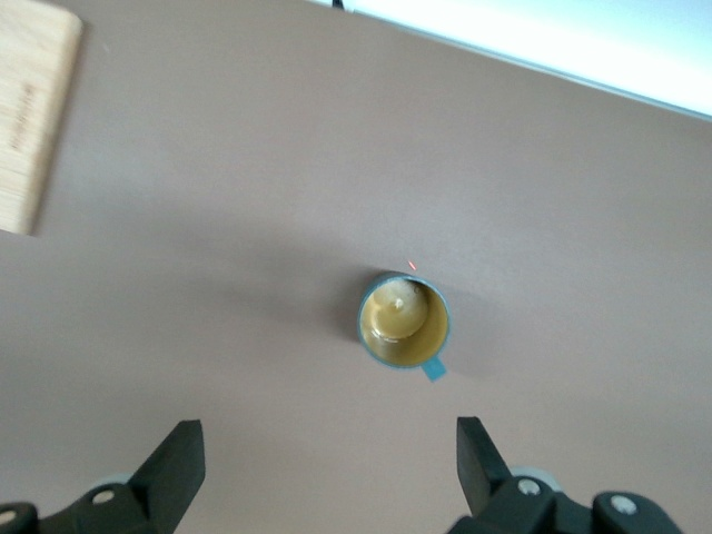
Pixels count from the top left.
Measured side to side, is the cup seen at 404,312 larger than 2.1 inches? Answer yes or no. Yes
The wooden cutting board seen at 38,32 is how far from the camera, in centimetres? 44.3
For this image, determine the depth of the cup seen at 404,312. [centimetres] 46.4
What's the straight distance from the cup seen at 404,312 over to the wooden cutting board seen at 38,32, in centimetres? 48.0
